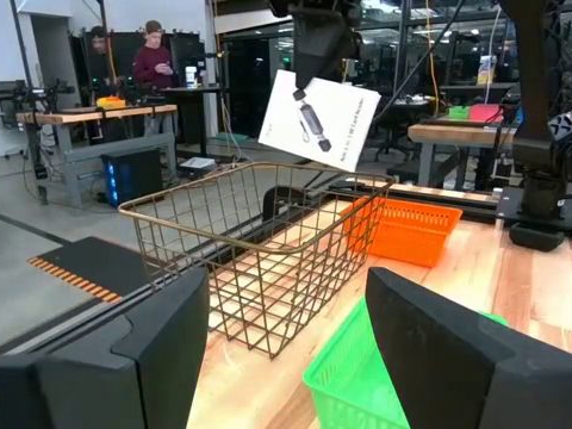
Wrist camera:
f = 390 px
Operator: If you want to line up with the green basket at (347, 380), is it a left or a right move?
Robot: Right
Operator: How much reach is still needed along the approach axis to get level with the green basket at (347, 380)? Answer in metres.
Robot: 0.153 metres
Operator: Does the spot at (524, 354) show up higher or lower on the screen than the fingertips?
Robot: Lower
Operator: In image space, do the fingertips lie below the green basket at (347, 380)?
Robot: No
